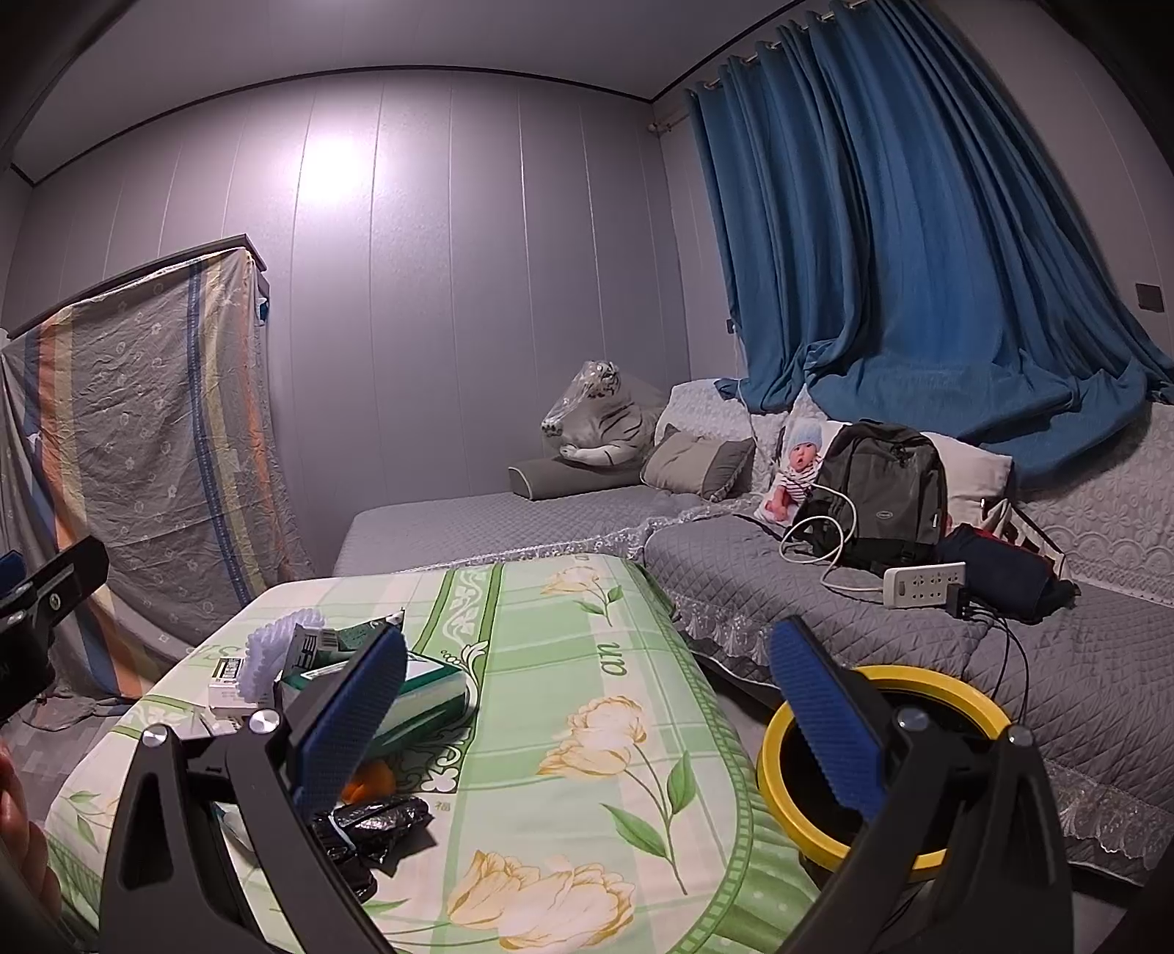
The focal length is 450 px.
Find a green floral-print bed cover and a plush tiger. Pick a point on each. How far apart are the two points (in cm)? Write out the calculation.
Green floral-print bed cover: at (593, 796), depth ≈ 27.1 cm
Plush tiger: at (596, 425), depth ≈ 212.6 cm
Gap in the image plane ≈ 56.0 cm
Depth gap = 212.6 − 27.1 = 185.5 cm
Total distance = √(gap in the image plane² + depth gap²) = √(56.0² + 185.5²) = 193.8 cm
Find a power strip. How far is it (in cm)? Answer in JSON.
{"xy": [907, 584], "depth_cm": 69.0}
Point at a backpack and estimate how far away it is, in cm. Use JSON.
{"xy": [890, 468], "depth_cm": 98.9}
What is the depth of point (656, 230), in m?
2.358
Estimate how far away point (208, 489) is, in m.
1.154
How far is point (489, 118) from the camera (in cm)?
179.6
